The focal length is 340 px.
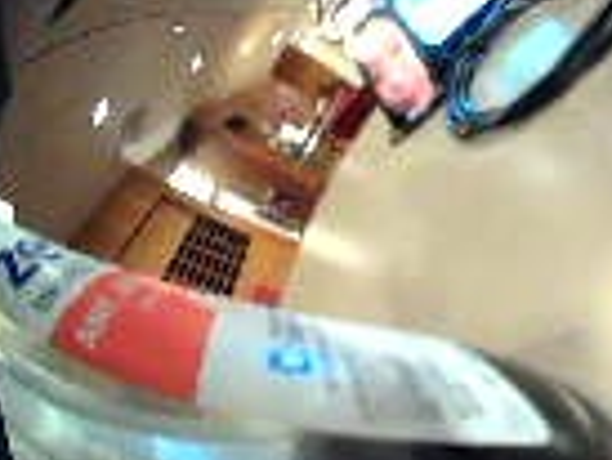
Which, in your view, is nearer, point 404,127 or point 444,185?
point 444,185

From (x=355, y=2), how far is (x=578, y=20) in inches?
8.66

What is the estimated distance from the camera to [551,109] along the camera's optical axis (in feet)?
0.400

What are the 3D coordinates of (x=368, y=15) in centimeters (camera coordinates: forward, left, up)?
(28.7, -4.1, 20.0)

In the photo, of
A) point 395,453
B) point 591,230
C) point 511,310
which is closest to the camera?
point 395,453

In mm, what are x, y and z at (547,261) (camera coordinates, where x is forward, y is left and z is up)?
(92, -78, -10)

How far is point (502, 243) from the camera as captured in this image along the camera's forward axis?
118mm

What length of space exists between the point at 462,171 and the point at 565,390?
14.3cm

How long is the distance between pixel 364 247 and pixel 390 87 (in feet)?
0.503

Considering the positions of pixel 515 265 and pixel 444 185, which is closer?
pixel 515 265

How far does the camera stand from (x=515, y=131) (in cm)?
14.2

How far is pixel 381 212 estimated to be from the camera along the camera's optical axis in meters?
0.286

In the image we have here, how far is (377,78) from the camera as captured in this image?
310mm

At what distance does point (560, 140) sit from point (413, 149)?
178mm

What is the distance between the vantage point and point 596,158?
0.086 m

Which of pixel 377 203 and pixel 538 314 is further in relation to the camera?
pixel 377 203

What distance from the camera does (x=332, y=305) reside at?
0.303 meters

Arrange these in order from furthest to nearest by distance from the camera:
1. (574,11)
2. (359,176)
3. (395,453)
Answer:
(359,176) > (574,11) > (395,453)

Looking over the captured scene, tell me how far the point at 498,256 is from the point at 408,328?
65mm

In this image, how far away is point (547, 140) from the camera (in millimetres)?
117

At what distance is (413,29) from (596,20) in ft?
0.729

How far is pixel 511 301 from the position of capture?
101 millimetres

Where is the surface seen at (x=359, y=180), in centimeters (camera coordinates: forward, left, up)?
(43.2, -6.5, 6.2)
